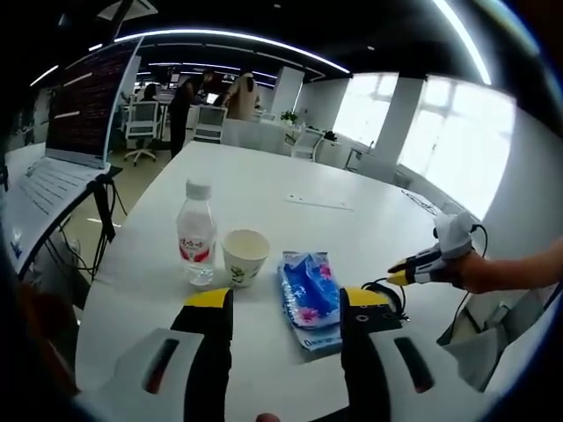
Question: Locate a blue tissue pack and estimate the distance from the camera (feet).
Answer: (309, 294), 0.9 feet

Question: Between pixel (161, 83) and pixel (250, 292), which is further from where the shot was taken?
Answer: pixel (161, 83)

